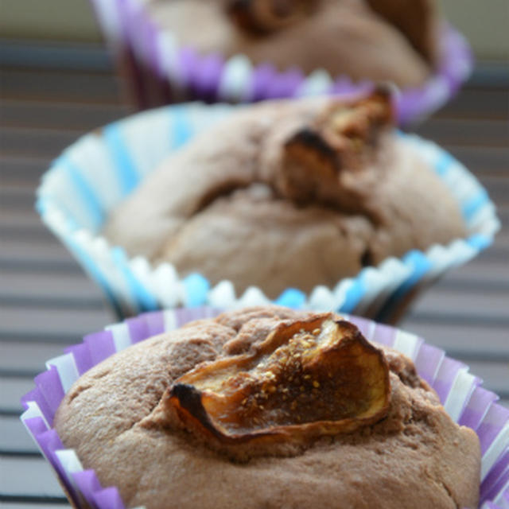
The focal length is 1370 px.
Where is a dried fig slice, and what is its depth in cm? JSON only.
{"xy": [286, 387], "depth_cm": 16.7}
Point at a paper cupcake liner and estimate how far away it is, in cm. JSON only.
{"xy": [161, 285], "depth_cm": 20.9}
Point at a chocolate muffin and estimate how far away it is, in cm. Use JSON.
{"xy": [290, 199], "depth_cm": 22.1}
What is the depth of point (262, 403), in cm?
16.5
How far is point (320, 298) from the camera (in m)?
0.205
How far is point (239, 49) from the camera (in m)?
0.271
